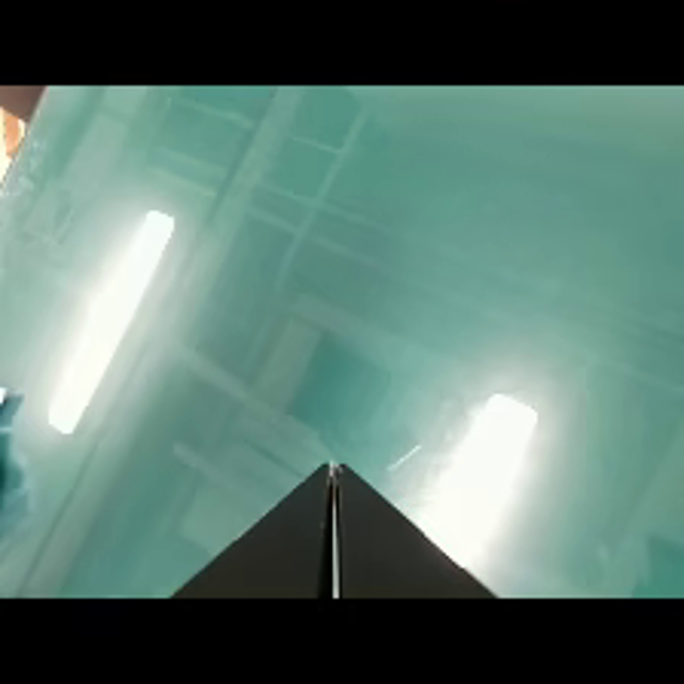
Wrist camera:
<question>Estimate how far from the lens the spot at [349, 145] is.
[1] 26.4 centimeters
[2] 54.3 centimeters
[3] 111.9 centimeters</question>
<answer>2</answer>
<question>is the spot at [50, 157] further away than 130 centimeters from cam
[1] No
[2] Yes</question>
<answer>1</answer>
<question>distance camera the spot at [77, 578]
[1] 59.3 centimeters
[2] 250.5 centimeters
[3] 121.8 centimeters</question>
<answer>1</answer>
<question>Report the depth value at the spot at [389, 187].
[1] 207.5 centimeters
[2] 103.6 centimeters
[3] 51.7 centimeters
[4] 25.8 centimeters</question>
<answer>3</answer>
